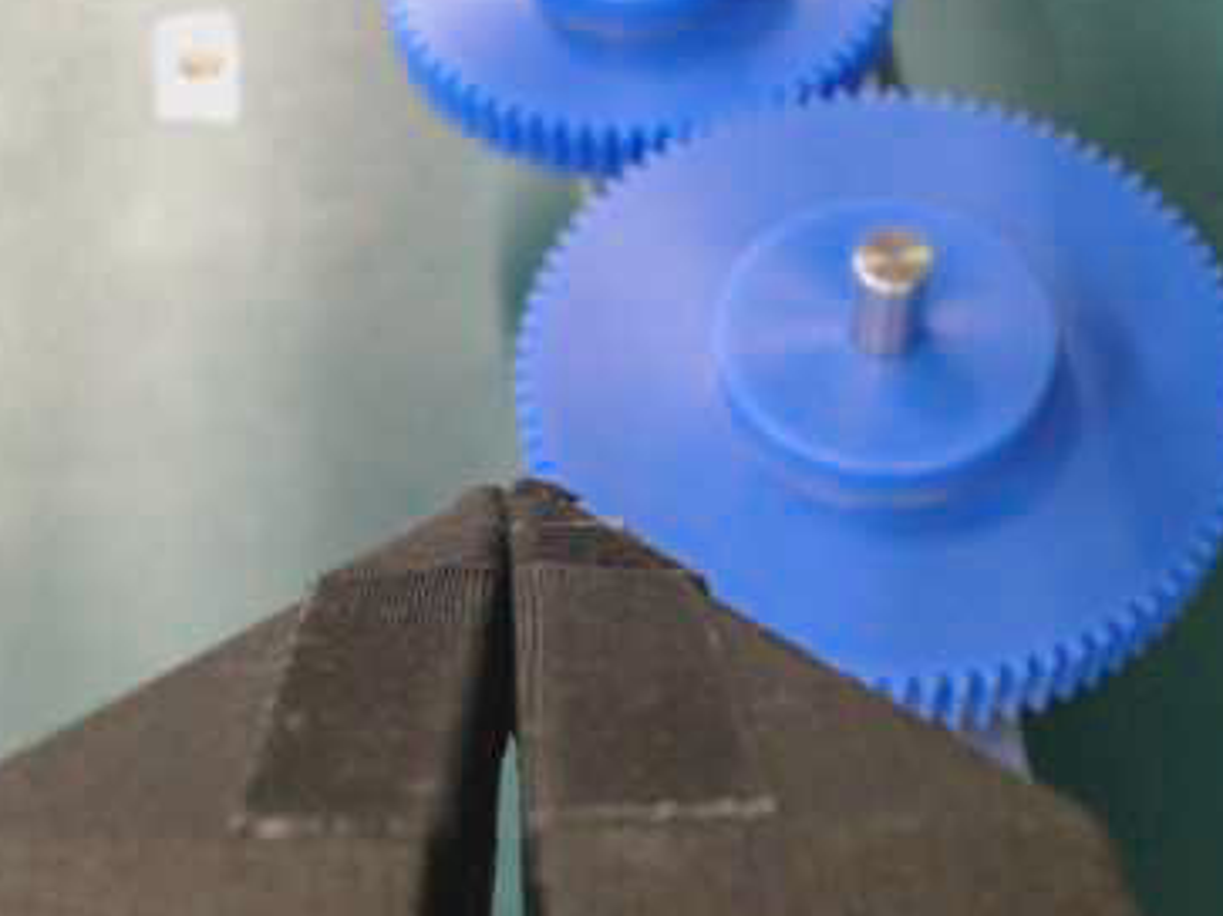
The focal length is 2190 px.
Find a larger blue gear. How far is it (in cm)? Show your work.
Location: (978, 513)
Edge pixels: (622, 183), (1205, 571)
Size in pixels = √((1205 - 622)² + (571 - 183)²) = 700 px
Actual size ≈ 11.7 cm
Distance from the camera = focal length · actual size / size in pixels = 2190 · 11.7 / 700 = 36.6 cm
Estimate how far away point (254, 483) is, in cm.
41.4
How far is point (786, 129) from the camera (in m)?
0.382
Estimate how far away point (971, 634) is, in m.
0.331
